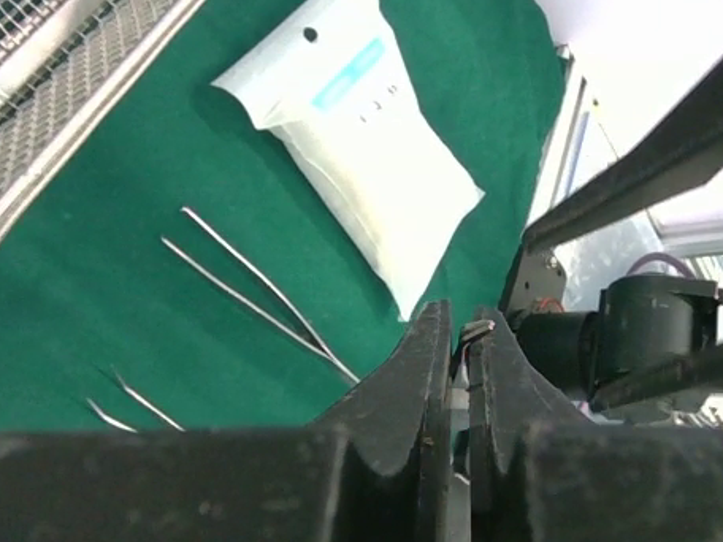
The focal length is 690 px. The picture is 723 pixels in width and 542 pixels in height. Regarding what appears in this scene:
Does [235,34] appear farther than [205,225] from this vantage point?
Yes

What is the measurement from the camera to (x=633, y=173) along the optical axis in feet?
0.537

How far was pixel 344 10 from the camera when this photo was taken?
348mm

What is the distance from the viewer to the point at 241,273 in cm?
32.8

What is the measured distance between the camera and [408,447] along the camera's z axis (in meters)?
0.073

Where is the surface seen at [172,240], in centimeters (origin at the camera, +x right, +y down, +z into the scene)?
(-7.8, -1.4, 30.4)

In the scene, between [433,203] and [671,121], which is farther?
[433,203]

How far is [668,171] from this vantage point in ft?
0.527

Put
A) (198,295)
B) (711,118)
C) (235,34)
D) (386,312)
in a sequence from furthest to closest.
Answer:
(386,312), (235,34), (198,295), (711,118)

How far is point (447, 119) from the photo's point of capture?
0.462 meters

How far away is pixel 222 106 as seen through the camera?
0.328 metres

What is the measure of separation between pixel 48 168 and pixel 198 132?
0.122m

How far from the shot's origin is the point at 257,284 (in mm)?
334

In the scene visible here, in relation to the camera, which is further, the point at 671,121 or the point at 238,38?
the point at 238,38

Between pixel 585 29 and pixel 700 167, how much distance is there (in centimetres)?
49.7

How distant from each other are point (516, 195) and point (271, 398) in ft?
0.903

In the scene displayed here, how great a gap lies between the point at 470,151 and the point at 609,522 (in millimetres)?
466

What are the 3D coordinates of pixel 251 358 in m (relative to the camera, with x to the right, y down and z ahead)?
(-0.049, 0.040, 0.328)

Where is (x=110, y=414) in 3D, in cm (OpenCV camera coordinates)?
(-9.3, 5.4, 27.9)

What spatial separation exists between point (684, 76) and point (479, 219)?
0.982 ft

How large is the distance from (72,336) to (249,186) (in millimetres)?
106

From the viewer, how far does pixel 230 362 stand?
0.321m

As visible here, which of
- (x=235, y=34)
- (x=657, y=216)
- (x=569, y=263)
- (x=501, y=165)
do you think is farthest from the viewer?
(x=657, y=216)
